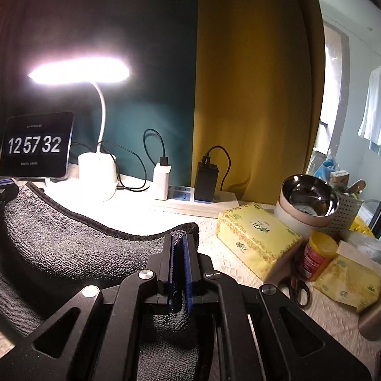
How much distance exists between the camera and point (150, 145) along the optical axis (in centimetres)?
37.3

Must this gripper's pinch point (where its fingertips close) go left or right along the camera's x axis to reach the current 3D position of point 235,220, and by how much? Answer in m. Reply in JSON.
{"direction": "right", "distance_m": 0.075}

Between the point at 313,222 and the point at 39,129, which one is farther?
the point at 39,129

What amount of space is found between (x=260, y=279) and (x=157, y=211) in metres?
0.219

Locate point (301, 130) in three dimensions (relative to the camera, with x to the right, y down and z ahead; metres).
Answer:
(0.225, -0.119, 0.298)

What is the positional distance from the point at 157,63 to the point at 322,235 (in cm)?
42.8

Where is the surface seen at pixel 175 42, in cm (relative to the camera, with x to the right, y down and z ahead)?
(-2.3, -28.7, 26.4)

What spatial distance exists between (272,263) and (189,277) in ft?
0.566

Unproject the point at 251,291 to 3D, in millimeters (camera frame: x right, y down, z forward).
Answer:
(29, 46, 71)

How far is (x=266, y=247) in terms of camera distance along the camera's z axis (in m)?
0.216

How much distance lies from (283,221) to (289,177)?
0.093 metres

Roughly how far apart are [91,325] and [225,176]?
373 mm

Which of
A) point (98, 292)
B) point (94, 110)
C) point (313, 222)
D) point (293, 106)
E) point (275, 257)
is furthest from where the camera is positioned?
point (94, 110)

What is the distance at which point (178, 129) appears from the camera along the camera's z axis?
1.173 ft

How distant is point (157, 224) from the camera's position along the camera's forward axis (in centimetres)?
30.4

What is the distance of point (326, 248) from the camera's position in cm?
20.2

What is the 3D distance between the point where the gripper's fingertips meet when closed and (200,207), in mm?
215

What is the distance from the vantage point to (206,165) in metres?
0.330

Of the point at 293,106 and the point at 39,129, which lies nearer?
the point at 293,106

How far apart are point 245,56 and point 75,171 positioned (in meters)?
0.490

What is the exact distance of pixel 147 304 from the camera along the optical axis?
2.45 inches

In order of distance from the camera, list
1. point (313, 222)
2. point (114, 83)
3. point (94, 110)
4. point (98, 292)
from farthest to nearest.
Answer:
point (94, 110)
point (114, 83)
point (313, 222)
point (98, 292)

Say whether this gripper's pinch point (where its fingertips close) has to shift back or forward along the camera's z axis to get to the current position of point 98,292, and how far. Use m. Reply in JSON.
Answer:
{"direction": "back", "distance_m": 0.068}

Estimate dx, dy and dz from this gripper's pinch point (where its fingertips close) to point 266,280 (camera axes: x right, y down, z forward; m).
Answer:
(0.117, 0.087, 0.087)

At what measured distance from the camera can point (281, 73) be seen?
24.3 cm

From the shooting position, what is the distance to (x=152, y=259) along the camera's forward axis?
3.58 inches

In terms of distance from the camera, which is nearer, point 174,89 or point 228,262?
point 228,262
